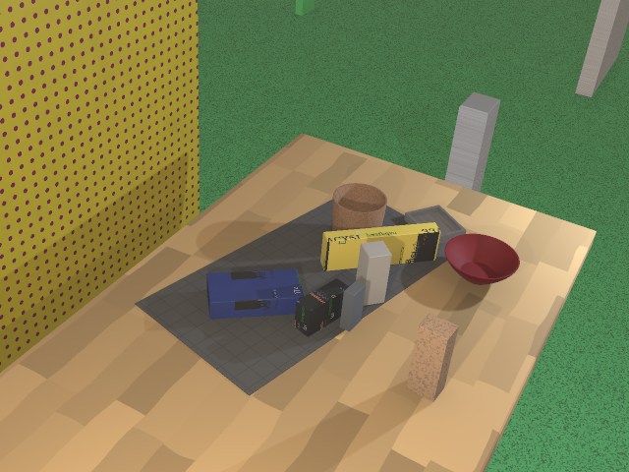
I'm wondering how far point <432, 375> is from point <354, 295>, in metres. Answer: 0.14
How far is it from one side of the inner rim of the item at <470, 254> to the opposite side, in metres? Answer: 0.10
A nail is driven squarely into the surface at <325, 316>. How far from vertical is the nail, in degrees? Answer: 90
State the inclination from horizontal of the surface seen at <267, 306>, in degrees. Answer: 90
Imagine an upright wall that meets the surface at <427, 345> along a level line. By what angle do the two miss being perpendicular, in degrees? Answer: 90
